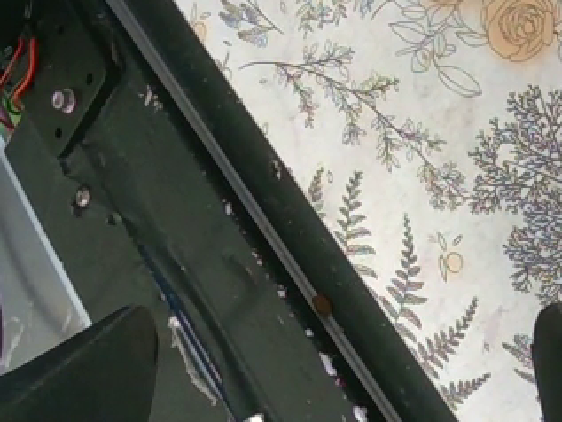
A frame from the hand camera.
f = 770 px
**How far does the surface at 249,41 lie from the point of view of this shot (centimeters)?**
35.4 cm

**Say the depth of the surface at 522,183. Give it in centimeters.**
26.7 cm

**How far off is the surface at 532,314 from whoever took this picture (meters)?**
0.264 m

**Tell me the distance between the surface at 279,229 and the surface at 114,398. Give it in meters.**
0.229 m

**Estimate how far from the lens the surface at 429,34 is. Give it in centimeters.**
29.1 cm

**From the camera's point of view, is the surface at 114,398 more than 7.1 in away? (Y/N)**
N

